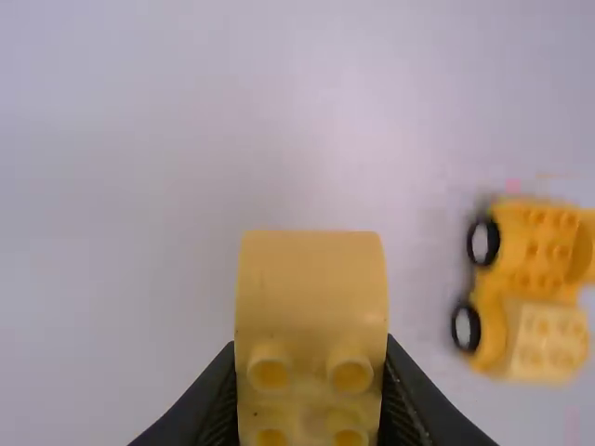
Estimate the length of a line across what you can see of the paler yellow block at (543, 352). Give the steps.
Real span ~ 3.8 cm
Endpoints: (541, 380), (549, 303)
Span in the image = sqrt((549 - 541)**2 + (380 - 303)**2) = 77 px
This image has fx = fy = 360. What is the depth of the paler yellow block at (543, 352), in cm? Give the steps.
Depth = focal length * real span / span in the image = 360 * 3.8 / 77 = 17.8 cm
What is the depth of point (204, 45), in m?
0.182
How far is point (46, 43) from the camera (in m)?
0.181
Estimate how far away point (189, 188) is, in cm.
19.5
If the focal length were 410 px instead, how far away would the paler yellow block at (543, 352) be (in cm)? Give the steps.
Depth = focal length * real span / span in the image = 410 * 3.8 / 77 = 20.2 cm
